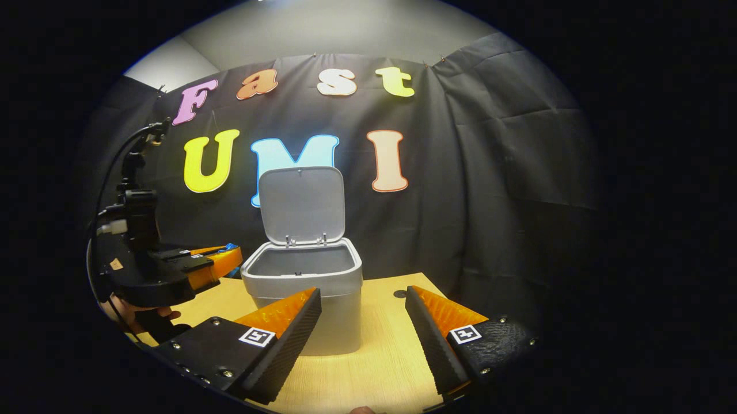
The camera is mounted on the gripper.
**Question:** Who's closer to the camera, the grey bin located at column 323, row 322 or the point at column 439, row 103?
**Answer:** grey bin located at column 323, row 322

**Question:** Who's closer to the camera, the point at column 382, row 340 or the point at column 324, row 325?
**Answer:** point at column 324, row 325

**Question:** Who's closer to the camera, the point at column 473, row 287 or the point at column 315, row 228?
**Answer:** point at column 315, row 228

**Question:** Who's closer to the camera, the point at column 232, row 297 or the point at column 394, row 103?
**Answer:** point at column 232, row 297

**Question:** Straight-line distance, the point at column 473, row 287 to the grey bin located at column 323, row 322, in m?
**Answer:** 0.791

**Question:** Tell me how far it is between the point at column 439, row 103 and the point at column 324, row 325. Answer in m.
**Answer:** 1.149

